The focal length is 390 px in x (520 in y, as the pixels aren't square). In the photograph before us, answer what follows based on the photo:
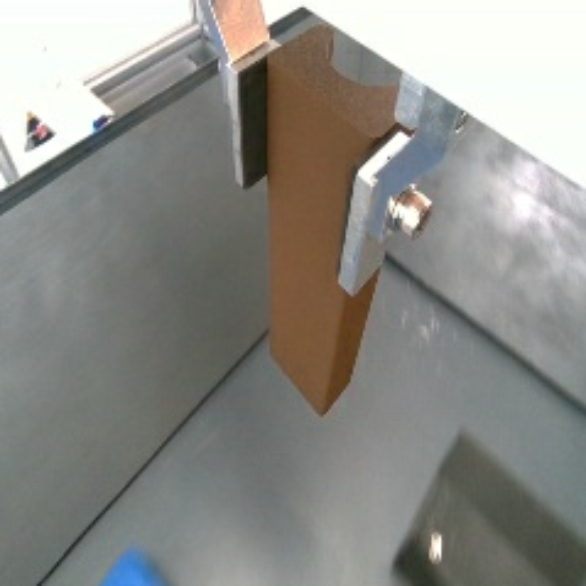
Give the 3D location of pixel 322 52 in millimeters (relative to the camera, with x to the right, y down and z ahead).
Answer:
(11, -66, 139)

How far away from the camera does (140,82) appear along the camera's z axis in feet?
2.572

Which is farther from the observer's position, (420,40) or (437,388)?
(437,388)

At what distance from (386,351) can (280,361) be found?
8.73 inches

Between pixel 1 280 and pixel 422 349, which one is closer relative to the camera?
pixel 1 280

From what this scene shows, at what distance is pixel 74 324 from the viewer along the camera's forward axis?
328 mm

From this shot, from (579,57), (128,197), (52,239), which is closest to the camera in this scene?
(579,57)

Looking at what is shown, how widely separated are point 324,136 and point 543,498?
37.2cm

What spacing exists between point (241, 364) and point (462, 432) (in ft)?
0.742

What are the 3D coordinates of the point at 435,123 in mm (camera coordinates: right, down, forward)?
(34, -31, 93)

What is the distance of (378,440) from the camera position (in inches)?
15.25

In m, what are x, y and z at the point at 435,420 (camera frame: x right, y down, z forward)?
(0.146, 0.098, 0.398)

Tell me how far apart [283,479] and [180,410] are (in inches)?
4.49

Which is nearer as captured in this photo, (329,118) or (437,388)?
(329,118)

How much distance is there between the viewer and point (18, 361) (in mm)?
305

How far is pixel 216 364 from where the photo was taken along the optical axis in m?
0.403

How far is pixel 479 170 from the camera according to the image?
0.450 metres

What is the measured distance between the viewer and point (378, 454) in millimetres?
380

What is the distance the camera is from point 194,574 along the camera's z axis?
1.066ft

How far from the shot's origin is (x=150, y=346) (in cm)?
36.5

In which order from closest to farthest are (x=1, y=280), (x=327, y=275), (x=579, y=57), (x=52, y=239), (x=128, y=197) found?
(x=579, y=57)
(x=327, y=275)
(x=1, y=280)
(x=52, y=239)
(x=128, y=197)

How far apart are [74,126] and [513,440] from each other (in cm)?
58.3

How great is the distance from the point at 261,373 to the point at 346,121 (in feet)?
1.061
